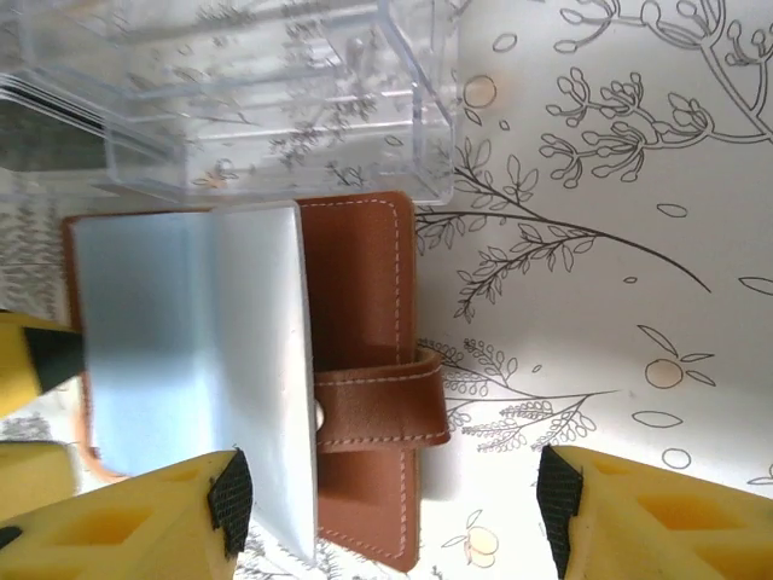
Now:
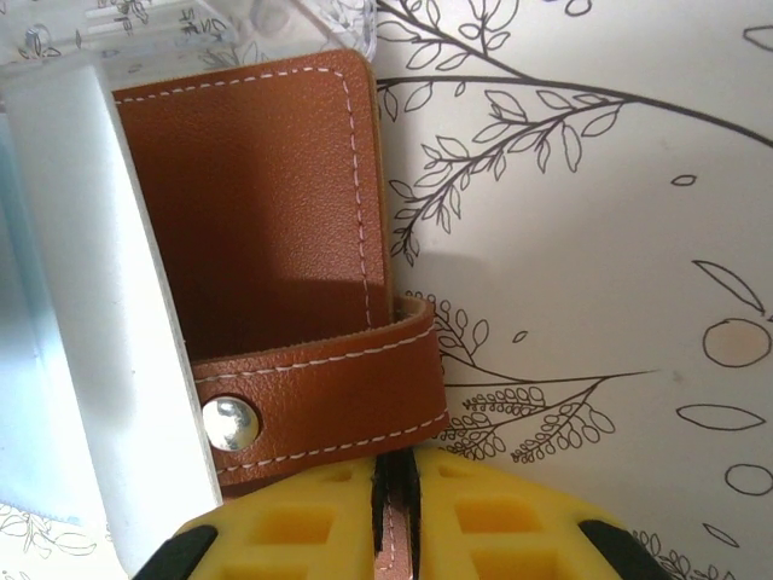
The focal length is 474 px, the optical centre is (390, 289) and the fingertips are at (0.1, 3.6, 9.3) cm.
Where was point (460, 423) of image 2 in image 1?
[497, 425]
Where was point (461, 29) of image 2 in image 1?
[505, 189]
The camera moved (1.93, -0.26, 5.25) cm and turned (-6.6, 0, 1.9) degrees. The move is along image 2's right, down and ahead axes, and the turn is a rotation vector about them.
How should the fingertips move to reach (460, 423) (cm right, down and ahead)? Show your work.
Same point in image 1: (497, 425)
Lens distortion: small
Corrected for the turn = (497, 425) rotated by (6.6, 0, -1.9) degrees = (498, 364)
Parallax in y = 364 - 423 = -59 px
Pixels from centre = 364 - 289 = 75 px
Depth = (focal length * move down - pixels from centre * move ahead) / parallax = (474 * (-0.26) - 75 * 5.25) / (-59) = (-123.24 - 393.75) / (-59) = -516.99 / (-59) = 8.8 cm
Right of the camera = (x - centre x) * depth / focal length = (460 - 390) * 8.8 / 474 = 1.3 cm
Down from the camera = (y - centre y) * depth / focal length = (423 - 289) * 8.8 / 474 = 2.5 cm
Offset = (right, down, depth) - fingertips = (1.3, 2.5, 8.8) - (0.1, 3.6, 9.3) = (1.2, -1.1, -0.5) cm
Is that point where the fingertips would close? maybe
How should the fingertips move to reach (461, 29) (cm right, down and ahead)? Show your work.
Same point in image 1: (505, 189)
Lens distortion: small
Corrected for the turn = (505, 189) rotated by (6.6, 0, -1.9) degrees = (504, 126)
Parallax in y = 126 - 29 = 97 px
Pixels from centre = 126 - 289 = -163 px
Depth = (focal length * move down - pixels from centre * move ahead) / parallax = (474 * (-0.26) - (-163) * 5.25) / 97 = (-123.24 - (-855.75)) / 97 = 732.51 / 97 = 7.6 cm
Right of the camera = (x - centre x) * depth / focal length = (461 - 390) * 7.6 / 474 = 1.1 cm
Down from the camera = (y - centre y) * depth / focal length = (29 - 289) * 7.6 / 474 = -4.2 cm
Offset = (right, down, depth) - fingertips = (1.1, -4.2, 7.6) - (0.1, 3.6, 9.3) = (1.0, -7.8, -1.7) cm
Is that point where the fingertips would close? no
